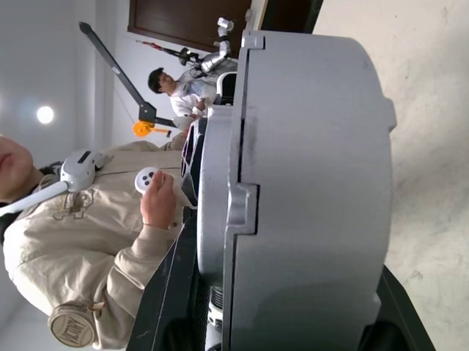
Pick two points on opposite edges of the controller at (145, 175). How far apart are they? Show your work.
Physical size ~ 5.9 cm
Edge pixels: (137, 190), (150, 167)
Size in the image = sqrt((150 - 137)**2 + (190 - 167)**2) = 26 px
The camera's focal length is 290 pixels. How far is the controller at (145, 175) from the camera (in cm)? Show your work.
Depth = focal length * physical size / size in the image = 290 * 5.9 / 26 = 65.8 cm
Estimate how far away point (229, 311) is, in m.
0.059
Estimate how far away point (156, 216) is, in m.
0.571
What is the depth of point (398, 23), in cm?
34.4
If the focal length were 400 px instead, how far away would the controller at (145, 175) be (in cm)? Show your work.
Depth = focal length * physical size / size in the image = 400 * 5.9 / 26 = 90.8 cm
